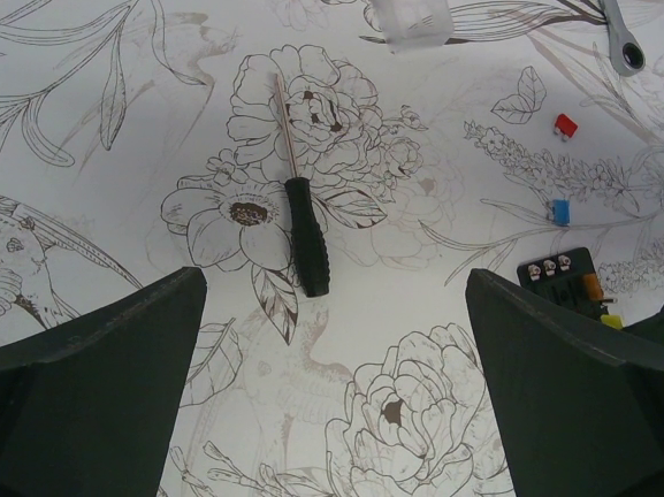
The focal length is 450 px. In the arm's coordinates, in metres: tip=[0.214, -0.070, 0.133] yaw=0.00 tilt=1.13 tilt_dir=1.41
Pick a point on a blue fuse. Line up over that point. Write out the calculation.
Blue fuse: at (561, 206)
Going straight down, the gripper lands at: (260, 298)
Error right in the image ≈ 0.235 m
Error up in the image ≈ 0.076 m
Image right, in the arm's axes = (cos(yaw), sin(yaw)) = (cos(0.00), sin(0.00)) = (1.000, 0.000)
Image up, in the arm's axes = (-sin(yaw), cos(yaw)) = (0.000, 1.000)
Move = error right · image right + error up · image up = 0.235 · (1.000, 0.000) + 0.076 · (0.000, 1.000) = (0.235, 0.076) m
Goal = tip + move = (0.214, -0.070) + (0.235, 0.076) = (0.449, 0.006) m
Length of the move = √(0.235² + 0.076²) = 0.247 m
Already lined up (within 0.02 m)? 0.247 ≥ 0.02, so no
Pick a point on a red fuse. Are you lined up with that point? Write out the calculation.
Red fuse: at (565, 128)
Going straight down, the gripper lands at: (260, 298)
Error right in the image ≈ 0.249 m
Error up in the image ≈ 0.144 m
Image right, in the arm's axes = (cos(yaw), sin(yaw)) = (cos(0.00), sin(0.00)) = (1.000, 0.000)
Image up, in the arm's axes = (-sin(yaw), cos(yaw)) = (0.000, 1.000)
Move = error right · image right + error up · image up = 0.249 · (1.000, 0.000) + 0.144 · (0.000, 1.000) = (0.249, 0.144) m
Goal = tip + move = (0.214, -0.070) + (0.249, 0.144) = (0.463, 0.074) m
Length of the move = √(0.249² + 0.144²) = 0.288 m
Lined up (within 0.02 m)? 0.288 ≥ 0.02, so no
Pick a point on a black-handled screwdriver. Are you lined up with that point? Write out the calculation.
Black-handled screwdriver: at (307, 238)
Going straight down, the gripper lands at: (260, 298)
Error right in the image ≈ 0.026 m
Error up in the image ≈ 0.035 m
Image right, in the arm's axes = (cos(yaw), sin(yaw)) = (cos(0.00), sin(0.00)) = (1.000, 0.000)
Image up, in the arm's axes = (-sin(yaw), cos(yaw)) = (0.000, 1.000)
Move = error right · image right + error up · image up = 0.026 · (1.000, 0.000) + 0.035 · (0.000, 1.000) = (0.026, 0.035) m
Goal = tip + move = (0.214, -0.070) + (0.026, 0.035) = (0.240, -0.035) m
Length of the move = √(0.026² + 0.035²) = 0.044 m
Lined up (within 0.02 m)? 0.044 ≥ 0.02, so no
